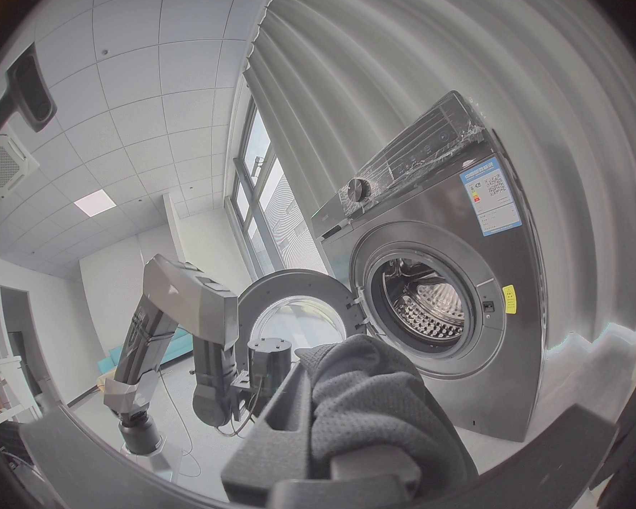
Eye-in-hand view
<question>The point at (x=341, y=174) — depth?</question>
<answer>1016 mm</answer>
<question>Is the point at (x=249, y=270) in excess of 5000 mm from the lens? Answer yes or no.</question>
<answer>no</answer>
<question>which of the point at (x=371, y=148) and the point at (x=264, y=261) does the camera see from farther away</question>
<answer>the point at (x=264, y=261)</answer>
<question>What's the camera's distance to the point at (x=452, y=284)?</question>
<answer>325 mm</answer>
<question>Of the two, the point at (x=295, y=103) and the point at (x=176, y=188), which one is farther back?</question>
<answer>the point at (x=176, y=188)</answer>
